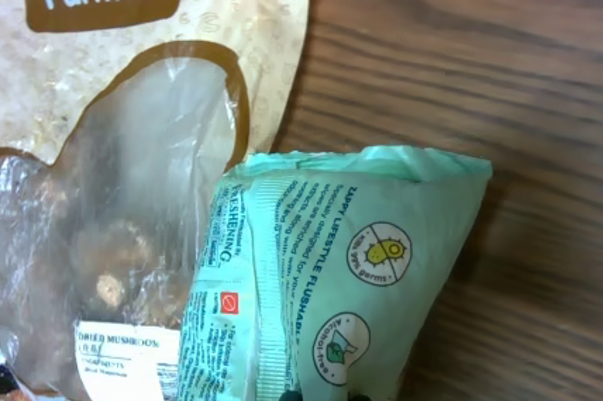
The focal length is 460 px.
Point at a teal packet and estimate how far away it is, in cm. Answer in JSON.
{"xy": [340, 227], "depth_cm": 9.6}
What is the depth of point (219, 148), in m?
0.140
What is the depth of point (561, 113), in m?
0.123
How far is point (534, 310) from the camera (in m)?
0.130
